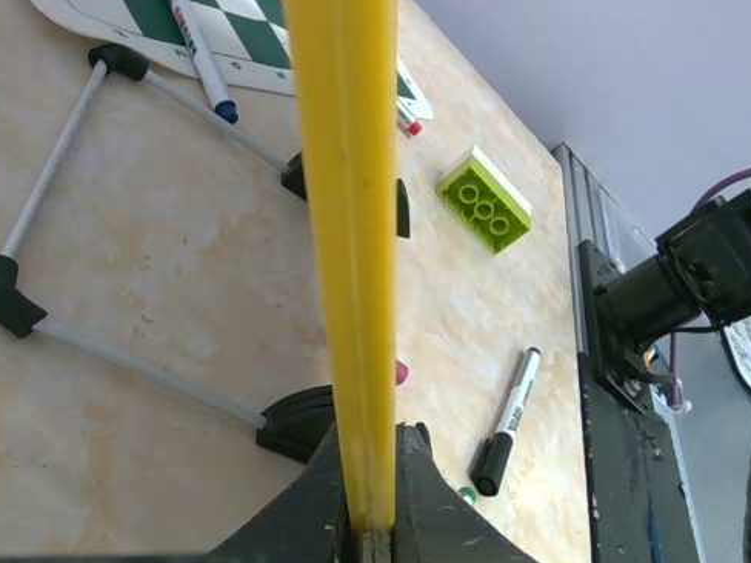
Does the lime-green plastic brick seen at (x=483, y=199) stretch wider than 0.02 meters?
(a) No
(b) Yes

b

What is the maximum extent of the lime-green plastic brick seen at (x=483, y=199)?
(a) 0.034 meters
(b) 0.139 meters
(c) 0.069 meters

c

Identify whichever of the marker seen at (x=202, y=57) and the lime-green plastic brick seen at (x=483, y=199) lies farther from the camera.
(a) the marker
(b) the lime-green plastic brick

b

